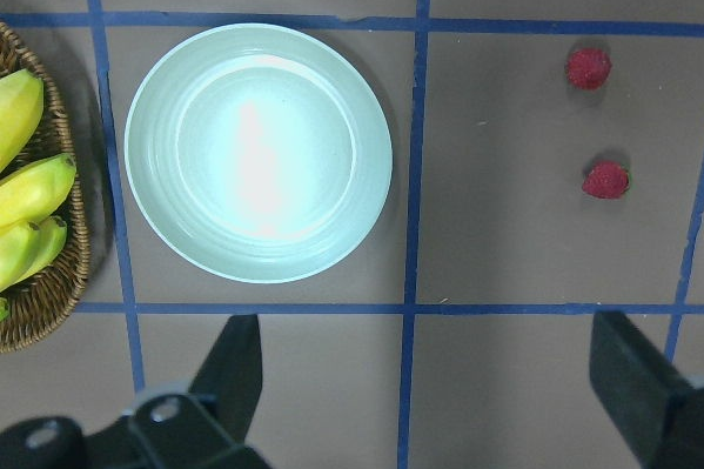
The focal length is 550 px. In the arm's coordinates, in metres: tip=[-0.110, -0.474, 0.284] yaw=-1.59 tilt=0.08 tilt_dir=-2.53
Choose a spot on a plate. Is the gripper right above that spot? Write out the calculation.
Plate: at (260, 145)
Where the gripper would land: (391, 148)
Gap right in the picture: about -0.100 m
Gap up in the picture: about 0.002 m
Picture right, in the arm's axes = (cos(yaw), sin(yaw)) = (cos(-1.59), sin(-1.59)) = (-0.019, -1.000)
Picture up, in the arm's axes = (-sin(yaw), cos(yaw)) = (1.000, -0.019)
Move = gap right * picture right + gap up * picture up = -0.100 * (-0.019, -1.000) + 0.002 * (1.000, -0.019) = (0.004, 0.100) m
New position = tip + move = (-0.110, -0.474) + (0.004, 0.100) = (-0.106, -0.374) m
Distance to move = sqrt(0.004^2 + 0.100^2) = 0.100 m
Lined up (within 0.02 m)? 0.100 >= 0.02, so no
